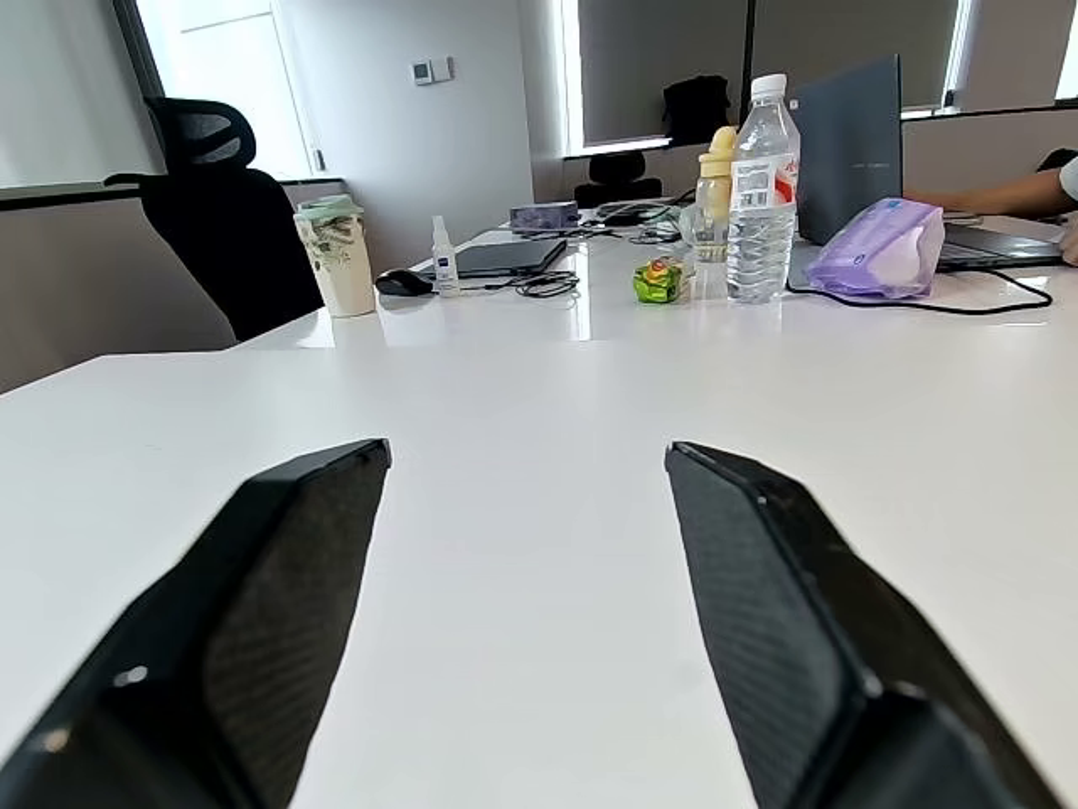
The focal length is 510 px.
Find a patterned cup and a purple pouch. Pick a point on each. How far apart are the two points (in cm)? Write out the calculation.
Patterned cup: at (339, 253), depth ≈ 69.9 cm
Purple pouch: at (871, 251), depth ≈ 53.8 cm
Offset across the image ≈ 62.7 cm
Depth offset = 69.9 - 53.8 = 16.1 cm
Straight-line distance = sqrt(offset across the image^2 + depth offset^2) = sqrt(62.7^2 + 16.1^2) = 64.7 cm
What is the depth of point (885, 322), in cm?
50.3
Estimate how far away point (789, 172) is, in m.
0.525
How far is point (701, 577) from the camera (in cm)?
8.7
